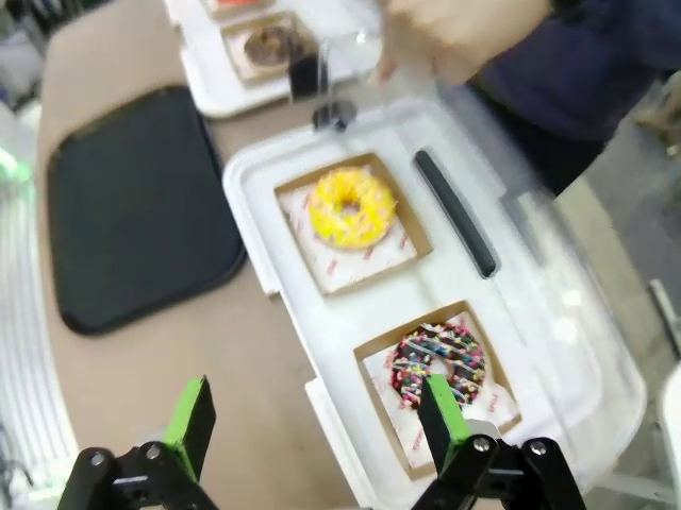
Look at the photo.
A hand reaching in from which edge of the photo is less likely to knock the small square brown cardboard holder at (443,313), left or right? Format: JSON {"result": "left"}
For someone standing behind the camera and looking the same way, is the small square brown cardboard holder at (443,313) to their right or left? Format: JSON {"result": "right"}
